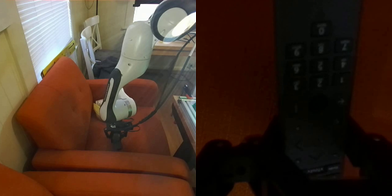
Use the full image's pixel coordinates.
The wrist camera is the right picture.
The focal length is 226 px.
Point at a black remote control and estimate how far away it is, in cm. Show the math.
Location: (319, 73)
Endpoints: (277, 83), (352, 83)
Size in pixels = 352 − 277 = 75 px
True size ≈ 4.4 cm
Depth = focal length × true size ÷ size in pixels = 226 × 4.4 ÷ 75 = 13.3 cm
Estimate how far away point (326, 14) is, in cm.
11.1
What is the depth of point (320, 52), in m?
0.119
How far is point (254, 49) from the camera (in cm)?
18.1
